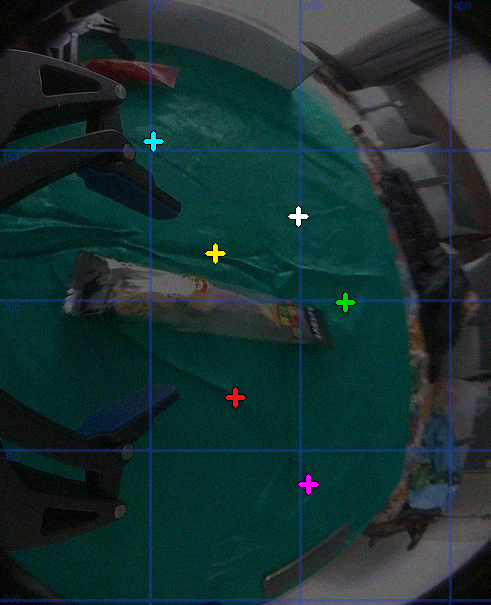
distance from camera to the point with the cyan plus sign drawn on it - 0.159m
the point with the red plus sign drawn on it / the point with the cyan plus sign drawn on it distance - 0.223m
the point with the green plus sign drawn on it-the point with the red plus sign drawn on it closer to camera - The point with the red plus sign drawn on it
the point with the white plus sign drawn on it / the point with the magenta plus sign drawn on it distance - 0.290m
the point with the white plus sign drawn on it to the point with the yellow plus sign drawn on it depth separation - 0.067m
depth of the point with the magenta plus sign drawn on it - 0.185m
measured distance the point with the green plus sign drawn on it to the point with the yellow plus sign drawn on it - 0.169m
